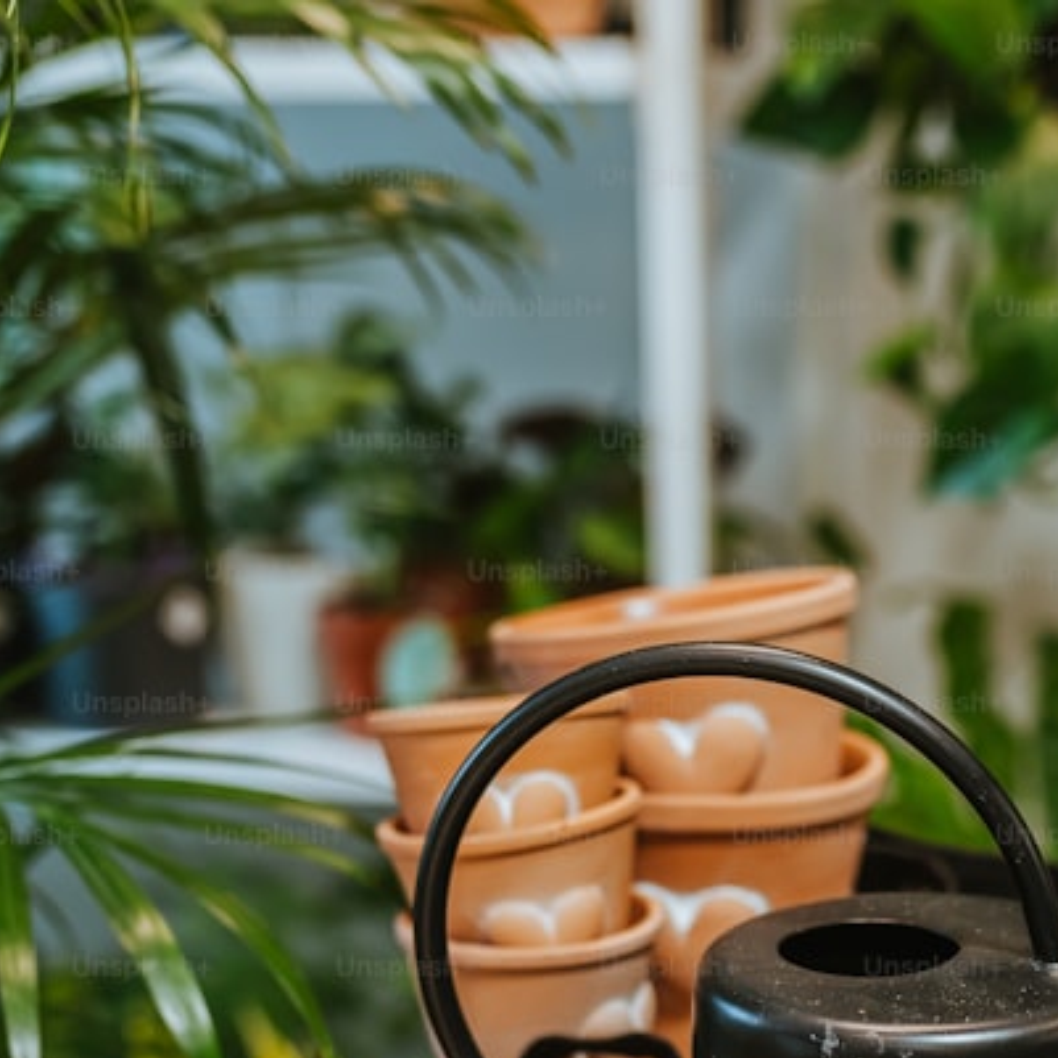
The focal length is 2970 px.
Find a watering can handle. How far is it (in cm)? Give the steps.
Position in the image: (608, 684)
Opposite edges: (423, 1011), (930, 716)
Span in the image = sqrt((930 - 423)^2 + (1011 - 716)^2) = 587 px
True span ≈ 16.1 cm
Distance from the camera = focal length * true span / span in the image = 2970 * 16.1 / 587 = 81.5 cm
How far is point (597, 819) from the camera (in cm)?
94.3
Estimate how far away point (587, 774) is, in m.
0.95
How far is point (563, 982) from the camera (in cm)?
94.7
